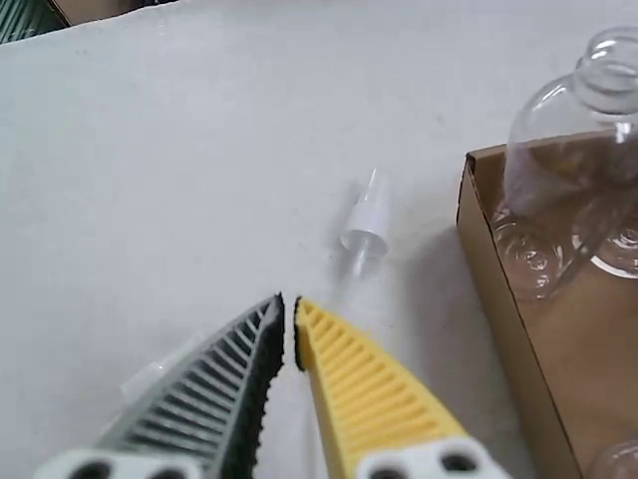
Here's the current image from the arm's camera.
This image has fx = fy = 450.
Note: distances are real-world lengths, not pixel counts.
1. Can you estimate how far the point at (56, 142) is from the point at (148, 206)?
About 98 millimetres
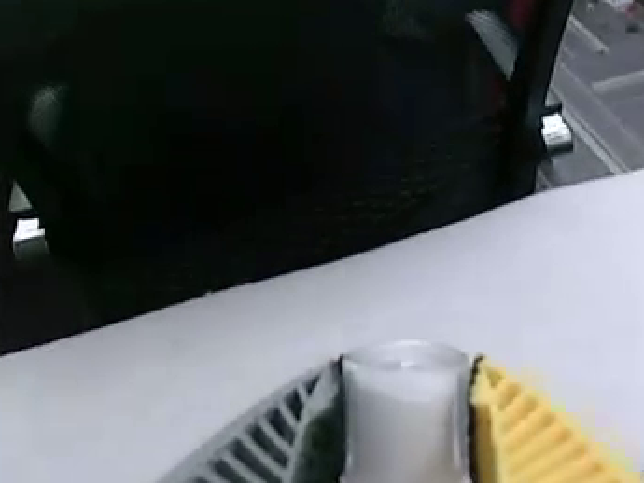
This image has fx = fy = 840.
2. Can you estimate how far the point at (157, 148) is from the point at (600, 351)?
About 340 millimetres
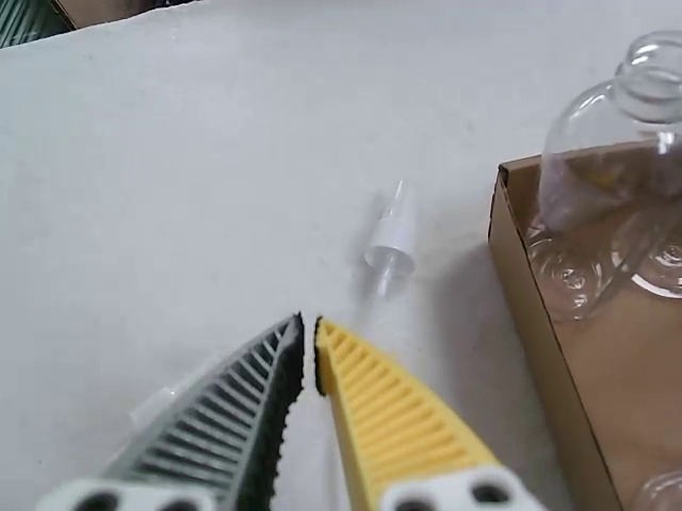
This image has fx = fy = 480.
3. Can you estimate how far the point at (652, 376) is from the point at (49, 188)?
About 323 millimetres
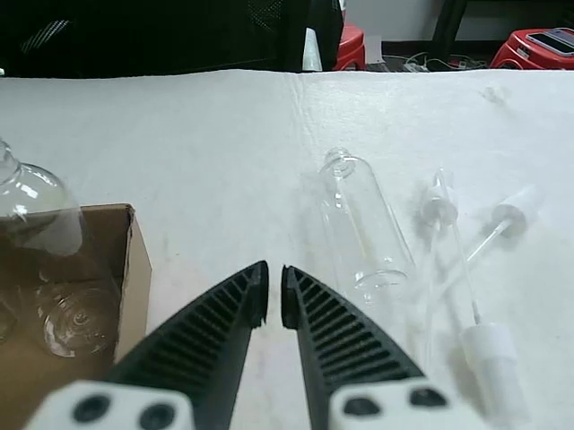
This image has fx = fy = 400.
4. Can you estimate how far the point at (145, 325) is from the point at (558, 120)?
About 383 millimetres
